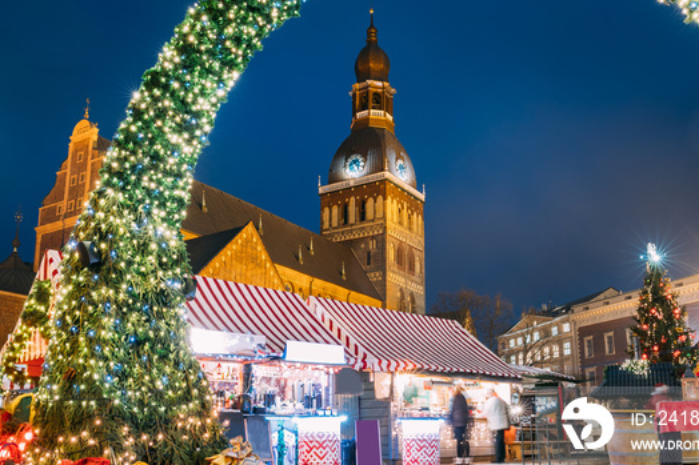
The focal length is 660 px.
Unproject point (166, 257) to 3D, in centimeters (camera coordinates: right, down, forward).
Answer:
(-206, 28, 731)

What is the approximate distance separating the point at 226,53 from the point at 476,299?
53.9m

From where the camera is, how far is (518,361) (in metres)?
69.5

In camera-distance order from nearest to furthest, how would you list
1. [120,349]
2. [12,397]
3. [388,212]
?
1. [120,349]
2. [12,397]
3. [388,212]

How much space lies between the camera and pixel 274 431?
1216 centimetres

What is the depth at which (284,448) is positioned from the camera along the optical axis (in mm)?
12194

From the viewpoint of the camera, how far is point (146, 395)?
22.2 ft

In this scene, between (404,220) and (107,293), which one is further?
(404,220)

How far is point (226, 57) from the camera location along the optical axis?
7.65 meters

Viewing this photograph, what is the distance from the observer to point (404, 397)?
15323 millimetres

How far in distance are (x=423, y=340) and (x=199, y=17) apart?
1227 centimetres

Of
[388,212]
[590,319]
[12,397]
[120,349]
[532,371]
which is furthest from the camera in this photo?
[388,212]

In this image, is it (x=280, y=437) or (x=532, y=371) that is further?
(x=532, y=371)

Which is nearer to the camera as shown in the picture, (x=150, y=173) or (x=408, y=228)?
(x=150, y=173)

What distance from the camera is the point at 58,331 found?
6829 mm

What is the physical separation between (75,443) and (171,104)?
3694 millimetres

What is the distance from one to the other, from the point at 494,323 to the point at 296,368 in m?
45.6

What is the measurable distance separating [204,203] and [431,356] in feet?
93.2

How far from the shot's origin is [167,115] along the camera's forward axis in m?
7.36

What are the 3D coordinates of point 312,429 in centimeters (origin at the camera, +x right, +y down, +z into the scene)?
(-52, 279, 934)

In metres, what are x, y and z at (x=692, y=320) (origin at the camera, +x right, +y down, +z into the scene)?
(17.60, 4.52, 34.58)

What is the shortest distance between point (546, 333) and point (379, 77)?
91.3 ft

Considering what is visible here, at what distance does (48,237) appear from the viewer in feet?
122
